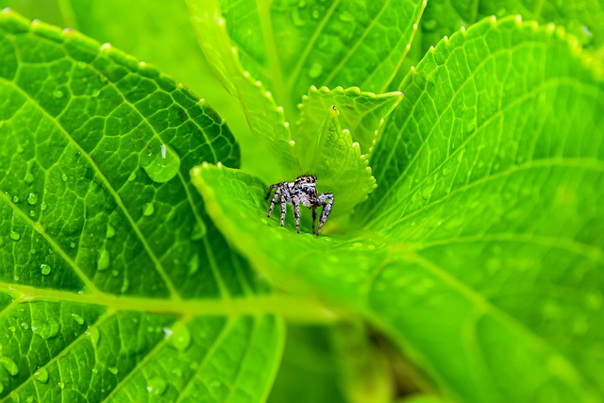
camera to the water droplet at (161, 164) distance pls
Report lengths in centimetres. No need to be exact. 14 cm from the camera.
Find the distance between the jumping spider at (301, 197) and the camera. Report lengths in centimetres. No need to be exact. It's about 13 cm away.
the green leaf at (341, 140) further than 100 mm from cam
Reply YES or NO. YES
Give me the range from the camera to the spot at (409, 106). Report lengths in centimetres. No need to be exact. I'd estimate 14 cm.
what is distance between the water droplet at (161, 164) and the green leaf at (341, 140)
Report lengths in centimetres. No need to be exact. The distance is about 3 cm.
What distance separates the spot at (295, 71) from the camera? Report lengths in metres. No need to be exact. That's 0.15 m.
